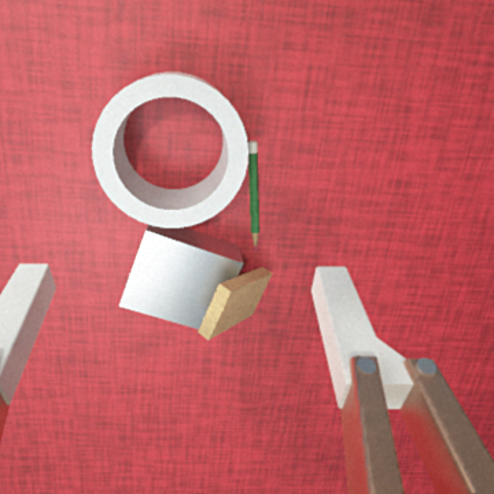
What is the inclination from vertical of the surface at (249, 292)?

approx. 39 deg

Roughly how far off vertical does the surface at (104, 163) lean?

approx. 89 deg

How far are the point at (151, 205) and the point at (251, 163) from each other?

approx. 0.086 m

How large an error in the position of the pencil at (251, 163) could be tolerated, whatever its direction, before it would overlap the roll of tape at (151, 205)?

approx. 0.005 m

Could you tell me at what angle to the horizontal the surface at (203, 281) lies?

approx. 0 deg

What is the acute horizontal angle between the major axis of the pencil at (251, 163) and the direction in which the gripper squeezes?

approx. 86 deg

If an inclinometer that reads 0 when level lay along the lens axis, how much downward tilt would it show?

approx. 64 deg

